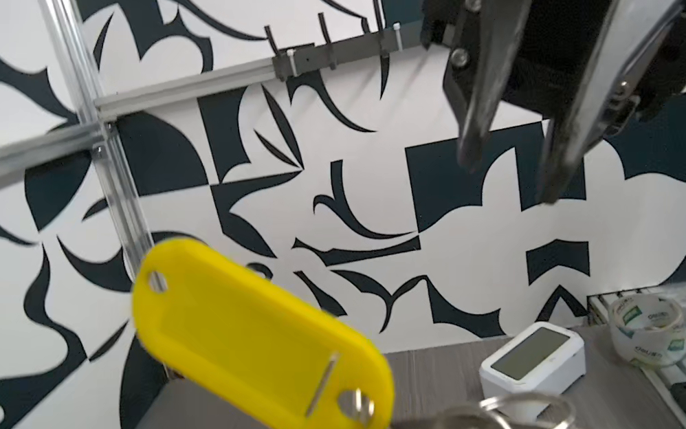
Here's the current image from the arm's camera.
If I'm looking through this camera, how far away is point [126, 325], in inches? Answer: 30.3 inches
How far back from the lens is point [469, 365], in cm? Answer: 67.4 centimeters
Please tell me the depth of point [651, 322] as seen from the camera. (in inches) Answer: 23.4 inches
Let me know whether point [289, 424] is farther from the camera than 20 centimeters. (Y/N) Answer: N
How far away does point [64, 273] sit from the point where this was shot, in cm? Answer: 66.4 centimeters
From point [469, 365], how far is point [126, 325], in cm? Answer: 54.8 centimeters
